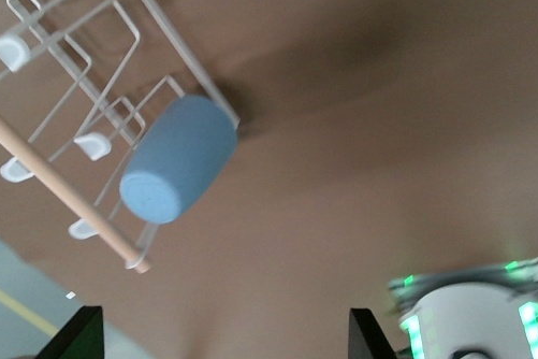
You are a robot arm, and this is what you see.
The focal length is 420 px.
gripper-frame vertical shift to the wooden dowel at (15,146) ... up 58 mm
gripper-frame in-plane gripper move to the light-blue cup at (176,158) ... left 50 mm, up 47 mm
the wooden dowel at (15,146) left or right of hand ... left
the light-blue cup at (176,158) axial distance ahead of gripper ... 162 mm
